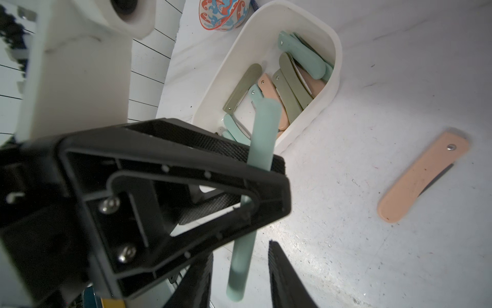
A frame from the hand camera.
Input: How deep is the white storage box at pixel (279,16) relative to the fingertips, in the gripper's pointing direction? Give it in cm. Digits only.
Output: 24.0
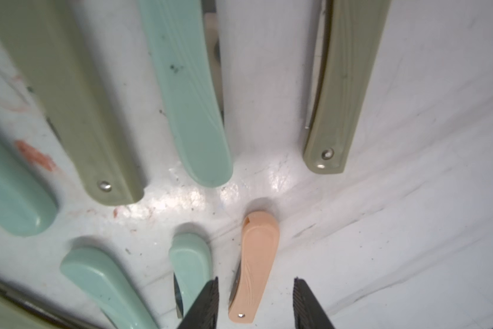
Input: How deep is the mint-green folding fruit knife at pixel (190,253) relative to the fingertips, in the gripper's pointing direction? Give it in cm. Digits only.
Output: 1.8
